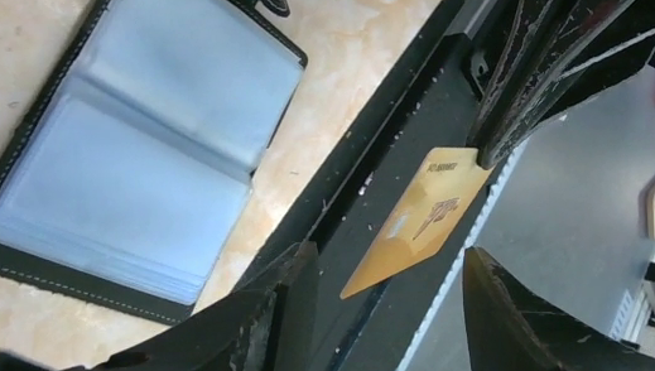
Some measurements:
What's the z-distance of the spot at pixel (496,29) from the camera, in centimetres? A rough figure will do.
Answer:
42
How far back from the lens is the spot at pixel (500,270), in centimetres? A rough figure will do.
Answer:
12
The spot at pixel (576,62) — depth, in centimetres? A rough figure will do.
Answer:
18
How much distance separates the camera from the spot at pixel (181,71), in centimetres? A rough figure will do.
Answer:
26
